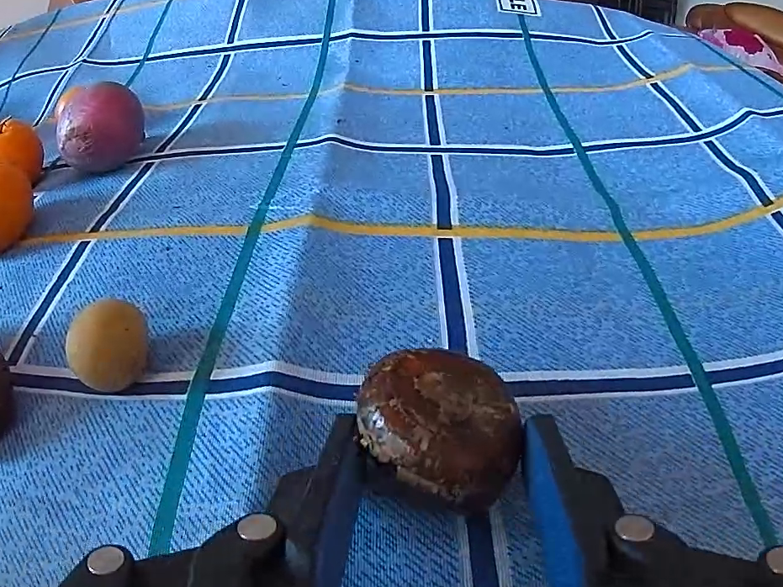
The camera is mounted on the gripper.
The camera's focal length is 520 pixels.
1. Turned a quarter turn clockwise, would the purple round fruit at (x=99, y=124) sit above the dark brown wrinkled fruit at (x=436, y=416) in the picture?
a) no b) yes
b) yes
2. If a grayscale depth render shows close things white and distant things black, which would be blacker, the dark brown wrinkled fruit at (x=436, y=416) or the purple round fruit at (x=99, y=124)?
a) the purple round fruit b) the dark brown wrinkled fruit
a) the purple round fruit
3. If this photo were mirrored side-to-side, on which side of centre would the purple round fruit at (x=99, y=124) be: left or right?
a) left b) right
b) right
4. If y coordinates were measured upward from the bottom edge of the photo, which of the dark brown wrinkled fruit at (x=436, y=416) or the purple round fruit at (x=99, y=124) would have the smaller y?
a) the purple round fruit b) the dark brown wrinkled fruit
b) the dark brown wrinkled fruit
5. If objects were handed over in order from the top of the image to the bottom, which of the purple round fruit at (x=99, y=124) or the dark brown wrinkled fruit at (x=436, y=416) would be handed over last?
a) the dark brown wrinkled fruit b) the purple round fruit
a) the dark brown wrinkled fruit
